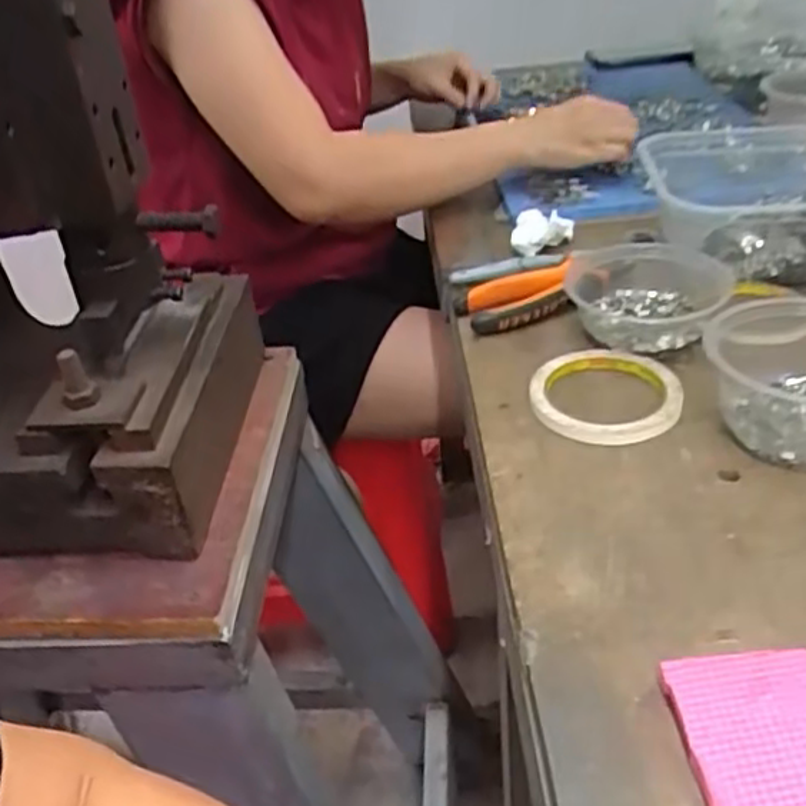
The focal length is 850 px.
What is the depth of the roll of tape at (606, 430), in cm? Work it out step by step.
Endpoints: (529, 397), (683, 397)
True size ~ 10.3 cm
Apparent size = 683 - 529 = 154 px
Depth = focal length * true size / apparent size = 850 * 10.3 / 154 = 56.9 cm
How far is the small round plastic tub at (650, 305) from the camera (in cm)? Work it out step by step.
Endpoints: (563, 289), (734, 289)
True size ~ 12.6 cm
Apparent size = 734 - 563 = 171 px
Depth = focal length * true size / apparent size = 850 * 12.6 / 171 = 62.6 cm
